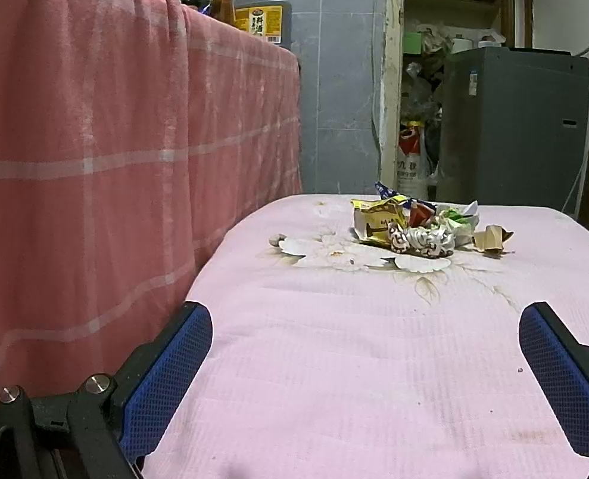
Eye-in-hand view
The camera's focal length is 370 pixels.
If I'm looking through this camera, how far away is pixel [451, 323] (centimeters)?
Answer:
23.7 centimeters
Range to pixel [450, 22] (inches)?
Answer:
68.7 inches
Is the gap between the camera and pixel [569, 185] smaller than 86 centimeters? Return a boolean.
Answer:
false
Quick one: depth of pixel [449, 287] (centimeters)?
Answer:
27.2 centimeters
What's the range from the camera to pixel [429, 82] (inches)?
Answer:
64.7 inches
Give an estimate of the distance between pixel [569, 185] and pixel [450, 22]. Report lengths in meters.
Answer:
1.263 meters
